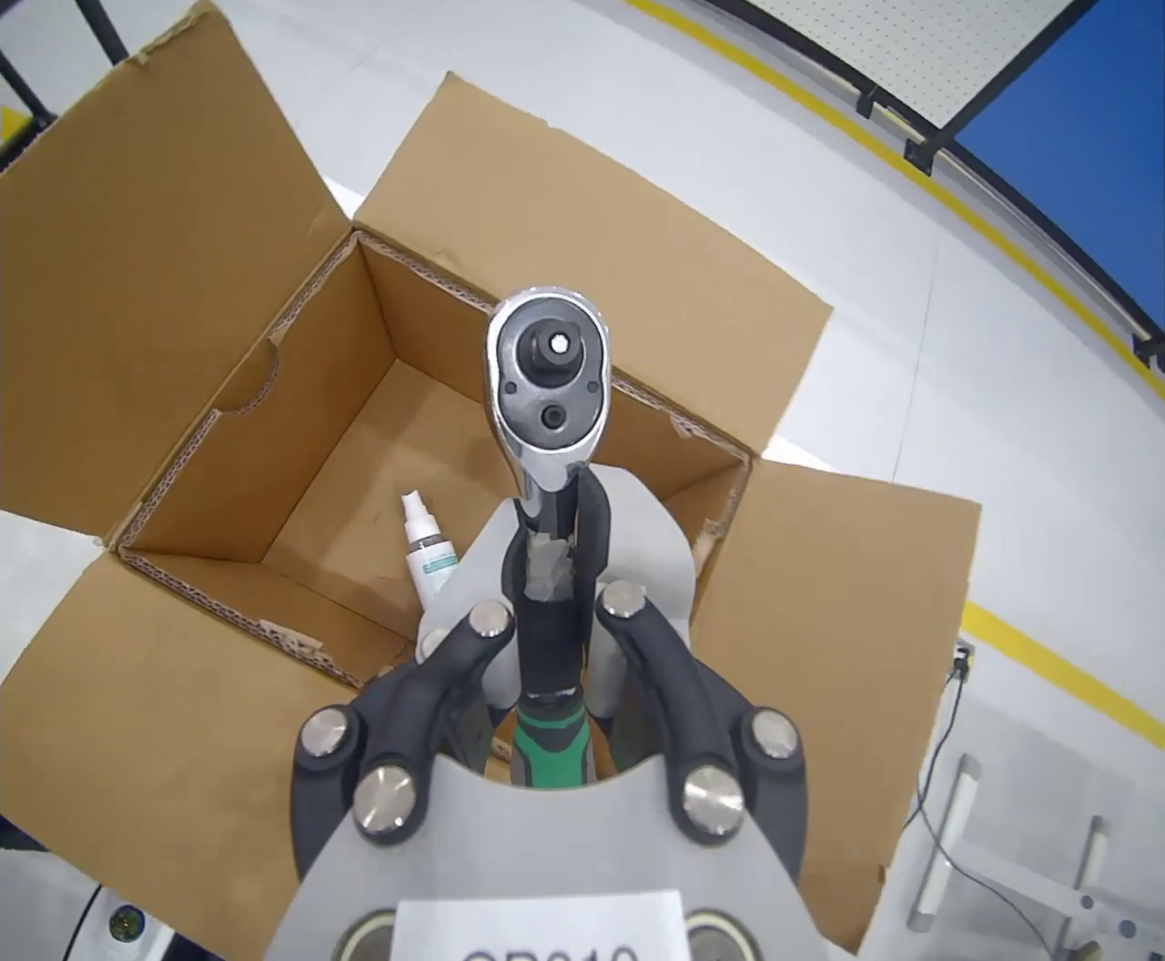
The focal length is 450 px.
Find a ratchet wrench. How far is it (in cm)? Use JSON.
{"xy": [550, 384], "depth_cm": 10.4}
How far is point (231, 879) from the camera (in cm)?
17.8
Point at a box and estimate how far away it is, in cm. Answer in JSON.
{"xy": [582, 228], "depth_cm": 28.7}
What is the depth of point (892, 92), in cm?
152.6
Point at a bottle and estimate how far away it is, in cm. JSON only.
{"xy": [427, 547], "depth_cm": 35.3}
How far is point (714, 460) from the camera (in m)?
0.321
